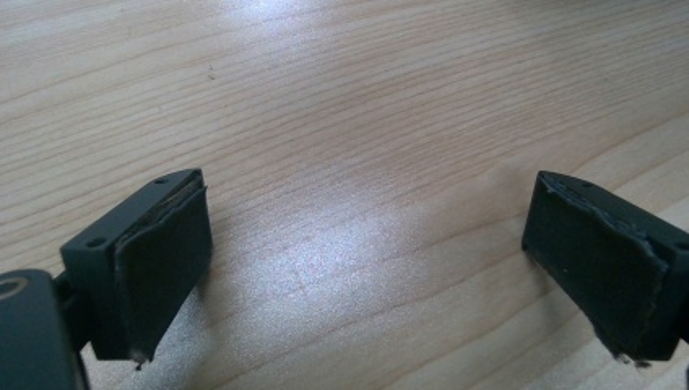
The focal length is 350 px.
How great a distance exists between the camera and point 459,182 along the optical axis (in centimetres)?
10.8

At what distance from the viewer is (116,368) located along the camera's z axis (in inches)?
3.10

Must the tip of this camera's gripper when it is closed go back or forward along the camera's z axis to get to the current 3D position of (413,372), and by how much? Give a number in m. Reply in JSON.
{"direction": "back", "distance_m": 0.025}

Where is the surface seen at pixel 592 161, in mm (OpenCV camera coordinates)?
(79, -11, 112)

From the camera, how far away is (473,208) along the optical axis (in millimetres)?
105

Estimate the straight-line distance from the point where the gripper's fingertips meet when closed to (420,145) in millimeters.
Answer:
23

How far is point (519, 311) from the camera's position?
93 mm

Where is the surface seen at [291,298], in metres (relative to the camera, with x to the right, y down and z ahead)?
(-0.014, 0.027, 0.093)

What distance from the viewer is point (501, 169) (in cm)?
11.0

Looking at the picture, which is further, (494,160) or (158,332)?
(494,160)

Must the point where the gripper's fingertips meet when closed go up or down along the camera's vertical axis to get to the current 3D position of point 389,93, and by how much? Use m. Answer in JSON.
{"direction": "up", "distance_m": 0.037}

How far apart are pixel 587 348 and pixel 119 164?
0.141 meters

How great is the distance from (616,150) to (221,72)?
0.441ft

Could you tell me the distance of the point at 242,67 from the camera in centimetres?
12.3

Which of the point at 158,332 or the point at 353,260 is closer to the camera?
the point at 158,332

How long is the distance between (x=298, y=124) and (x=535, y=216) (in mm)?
74

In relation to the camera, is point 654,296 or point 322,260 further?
point 322,260

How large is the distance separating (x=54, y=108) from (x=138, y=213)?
0.265 feet

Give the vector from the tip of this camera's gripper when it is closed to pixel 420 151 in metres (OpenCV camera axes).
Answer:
(0.014, -0.016, 0.000)

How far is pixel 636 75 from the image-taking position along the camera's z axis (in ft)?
0.415

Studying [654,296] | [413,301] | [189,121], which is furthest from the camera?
[189,121]

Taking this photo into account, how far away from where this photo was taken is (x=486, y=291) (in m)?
0.095

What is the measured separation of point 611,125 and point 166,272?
5.49 inches

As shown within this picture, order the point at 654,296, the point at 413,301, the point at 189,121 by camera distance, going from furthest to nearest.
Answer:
the point at 189,121 → the point at 413,301 → the point at 654,296

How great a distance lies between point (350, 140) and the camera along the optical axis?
0.113m

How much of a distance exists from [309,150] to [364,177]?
0.020m

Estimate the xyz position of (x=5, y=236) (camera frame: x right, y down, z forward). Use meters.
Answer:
(-0.094, 0.011, 0.097)
